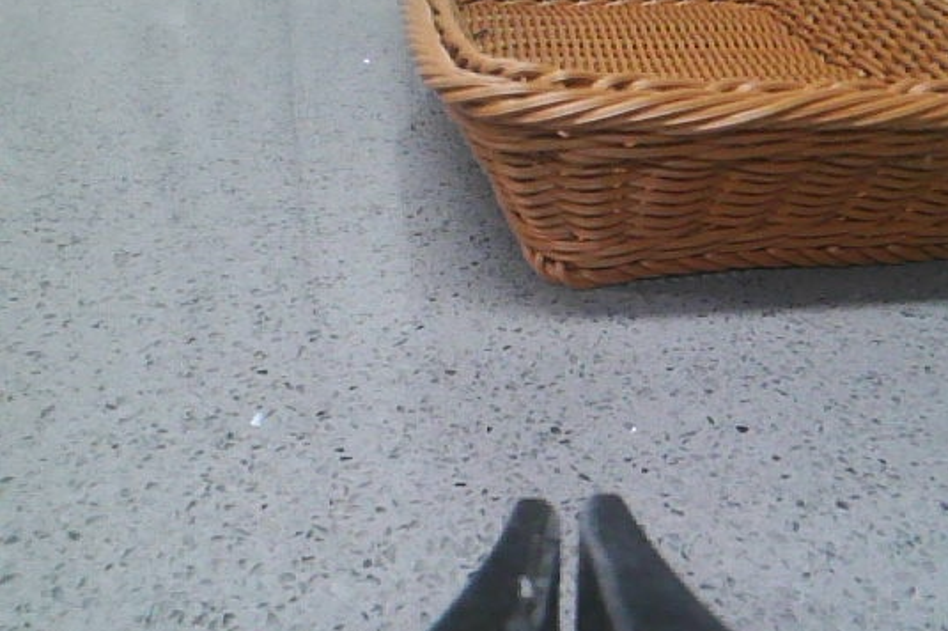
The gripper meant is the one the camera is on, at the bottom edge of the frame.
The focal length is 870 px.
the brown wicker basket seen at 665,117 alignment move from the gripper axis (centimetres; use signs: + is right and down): [+2.5, -5.2]
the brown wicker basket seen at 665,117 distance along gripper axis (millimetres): 109
